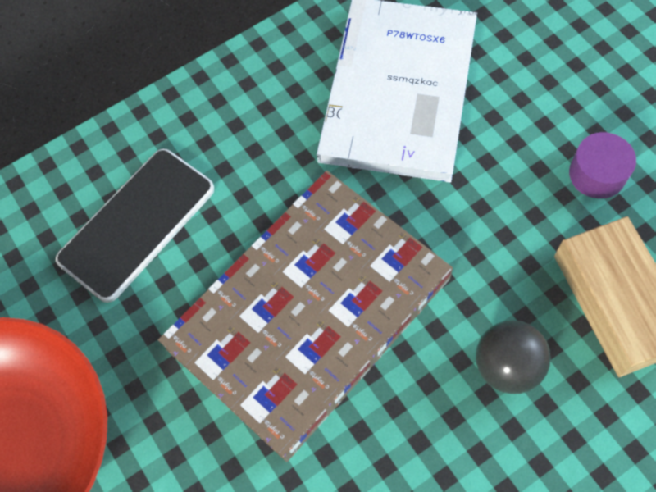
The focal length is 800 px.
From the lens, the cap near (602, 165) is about 682mm away.
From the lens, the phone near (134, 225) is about 705mm away.
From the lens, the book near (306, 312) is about 647mm away.
